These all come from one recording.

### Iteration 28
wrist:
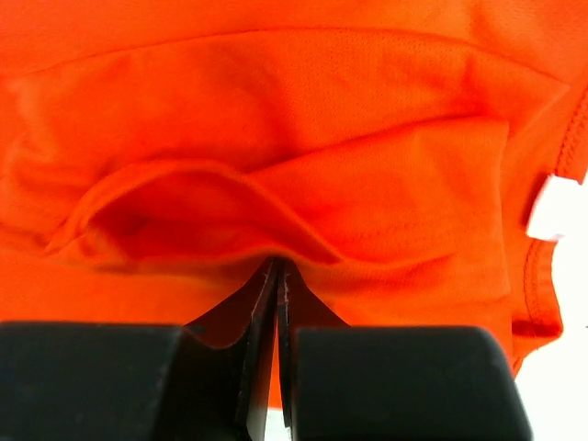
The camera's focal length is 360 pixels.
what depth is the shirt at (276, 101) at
12.1 centimetres

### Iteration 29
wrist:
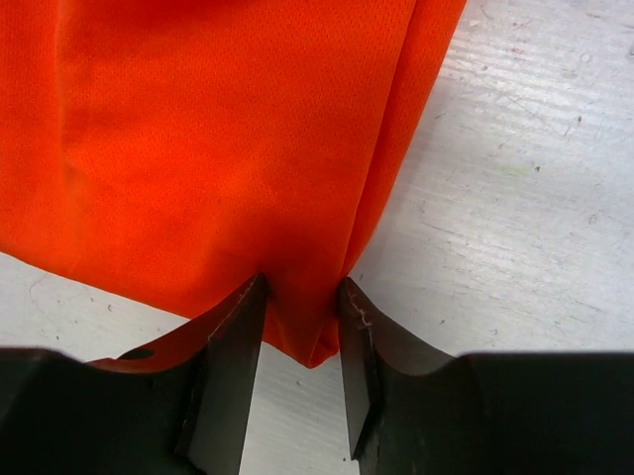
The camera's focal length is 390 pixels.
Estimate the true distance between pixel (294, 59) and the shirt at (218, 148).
4.0 centimetres
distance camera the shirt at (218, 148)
13.7 centimetres
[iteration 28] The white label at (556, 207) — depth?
14.4 centimetres
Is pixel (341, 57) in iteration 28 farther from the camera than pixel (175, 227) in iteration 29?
No
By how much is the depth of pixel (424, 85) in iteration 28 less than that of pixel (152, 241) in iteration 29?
3.1 centimetres
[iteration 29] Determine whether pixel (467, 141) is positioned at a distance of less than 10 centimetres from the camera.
No
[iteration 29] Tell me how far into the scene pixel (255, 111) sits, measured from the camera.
12.9 centimetres
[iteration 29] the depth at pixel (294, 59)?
12.0 centimetres
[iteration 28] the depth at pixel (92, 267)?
13.9 centimetres
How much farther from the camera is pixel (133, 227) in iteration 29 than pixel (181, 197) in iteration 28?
2.3 centimetres
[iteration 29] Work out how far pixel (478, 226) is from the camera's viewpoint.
13.2 centimetres
